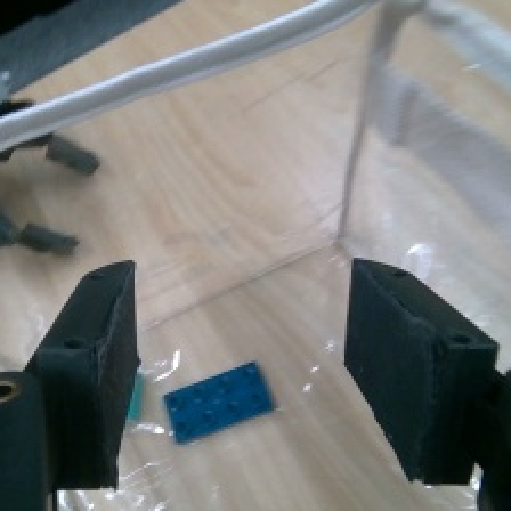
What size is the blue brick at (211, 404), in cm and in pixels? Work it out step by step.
Physical span ≈ 6.4 cm
Opposite edges: (170, 421), (266, 384)
Apparent span = √((266 - 170)² + (421 - 384)²) = 103 px
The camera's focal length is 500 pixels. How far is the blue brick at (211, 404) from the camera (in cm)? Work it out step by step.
Distance = focal length × physical span / apparent span = 500 × 6.4 / 103 = 31.1 cm
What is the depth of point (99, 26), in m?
1.396
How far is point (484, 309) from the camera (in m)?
0.309
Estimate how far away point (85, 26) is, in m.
1.407
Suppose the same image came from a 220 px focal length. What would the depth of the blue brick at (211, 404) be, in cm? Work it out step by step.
Distance = focal length × physical span / apparent span = 220 × 6.4 / 103 = 13.7 cm
